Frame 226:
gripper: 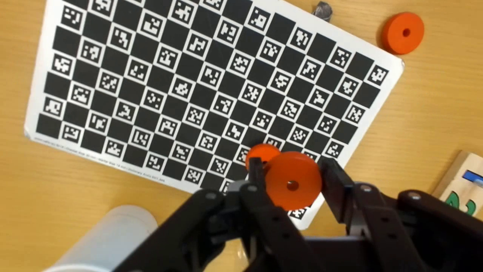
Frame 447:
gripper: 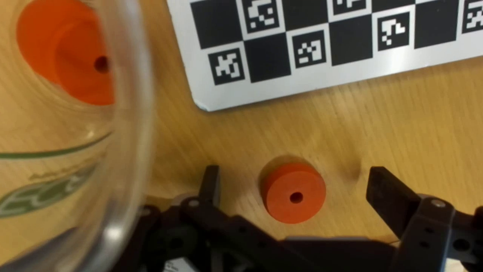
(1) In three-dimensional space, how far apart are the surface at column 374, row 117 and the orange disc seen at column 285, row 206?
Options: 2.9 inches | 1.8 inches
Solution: 2.9 inches
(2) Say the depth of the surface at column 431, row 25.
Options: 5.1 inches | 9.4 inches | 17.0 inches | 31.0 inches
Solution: 5.1 inches
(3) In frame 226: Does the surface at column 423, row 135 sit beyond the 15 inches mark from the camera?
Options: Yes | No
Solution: No
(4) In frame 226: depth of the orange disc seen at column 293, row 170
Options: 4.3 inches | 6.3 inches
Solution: 6.3 inches
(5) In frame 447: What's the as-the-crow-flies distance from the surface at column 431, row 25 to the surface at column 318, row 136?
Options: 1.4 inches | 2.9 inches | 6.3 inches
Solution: 2.9 inches
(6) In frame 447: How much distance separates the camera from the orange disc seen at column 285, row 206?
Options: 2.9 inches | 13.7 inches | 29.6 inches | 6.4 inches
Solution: 6.4 inches
